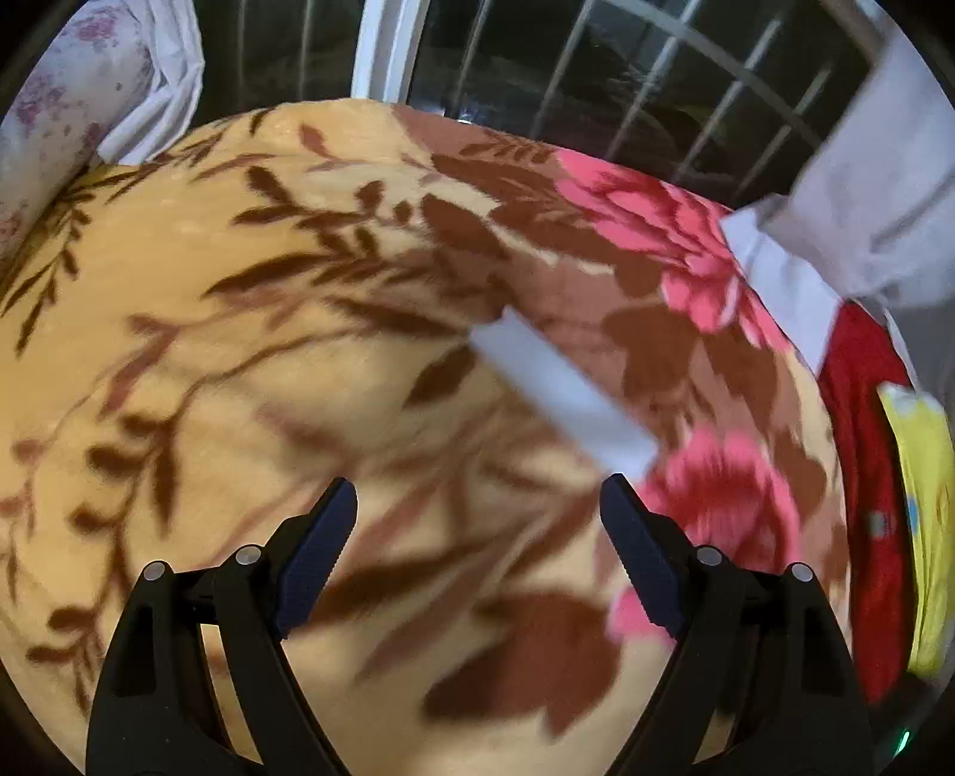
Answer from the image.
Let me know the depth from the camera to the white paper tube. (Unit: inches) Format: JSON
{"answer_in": 7.1}
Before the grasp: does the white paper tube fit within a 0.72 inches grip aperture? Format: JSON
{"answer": false}
